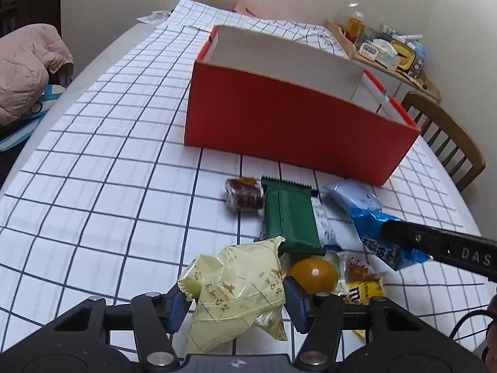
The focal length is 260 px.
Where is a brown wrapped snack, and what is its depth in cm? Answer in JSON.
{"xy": [243, 194], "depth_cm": 23.4}
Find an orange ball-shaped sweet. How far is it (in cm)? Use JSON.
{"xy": [313, 274], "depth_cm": 19.4}
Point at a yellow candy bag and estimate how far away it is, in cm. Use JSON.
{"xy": [365, 290], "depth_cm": 19.9}
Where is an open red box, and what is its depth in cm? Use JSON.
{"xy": [295, 133], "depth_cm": 27.4}
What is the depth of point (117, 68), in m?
0.40
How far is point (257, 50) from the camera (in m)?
0.37
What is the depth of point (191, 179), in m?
0.27
